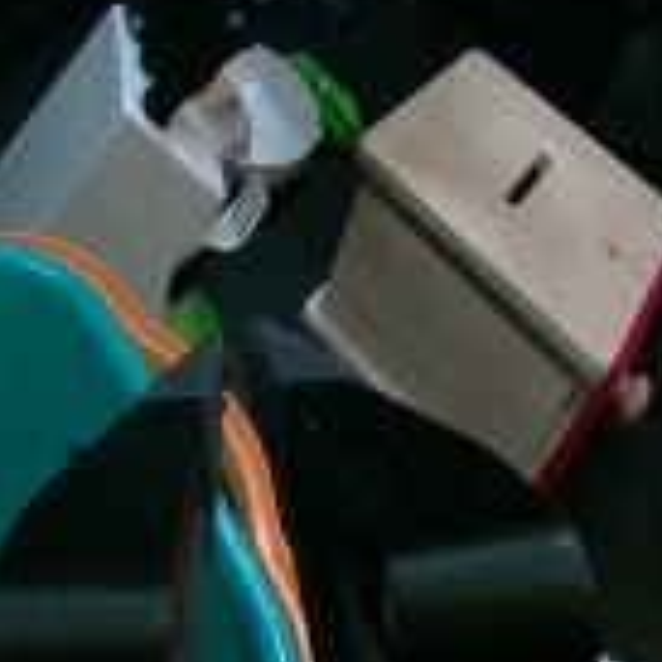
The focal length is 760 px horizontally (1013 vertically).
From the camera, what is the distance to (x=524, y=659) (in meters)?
0.076

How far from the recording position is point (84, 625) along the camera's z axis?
0.070 m

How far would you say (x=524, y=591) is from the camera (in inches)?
2.99

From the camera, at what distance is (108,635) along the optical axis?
0.070m

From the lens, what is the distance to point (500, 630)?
7.5cm

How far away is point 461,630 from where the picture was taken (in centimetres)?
7.5

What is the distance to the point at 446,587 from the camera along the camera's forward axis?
0.075m
